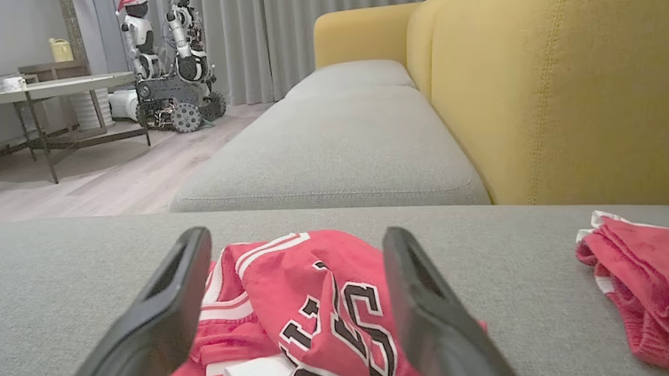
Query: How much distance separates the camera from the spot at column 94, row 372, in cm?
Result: 6.8 cm
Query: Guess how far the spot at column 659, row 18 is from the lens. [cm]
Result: 55.5 cm
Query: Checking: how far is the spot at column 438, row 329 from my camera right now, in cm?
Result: 8.1 cm
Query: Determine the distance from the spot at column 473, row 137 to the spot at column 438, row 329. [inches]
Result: 34.7 in
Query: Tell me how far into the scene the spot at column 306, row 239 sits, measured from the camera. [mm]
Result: 333 mm
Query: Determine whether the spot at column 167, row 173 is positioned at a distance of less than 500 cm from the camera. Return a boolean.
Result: true
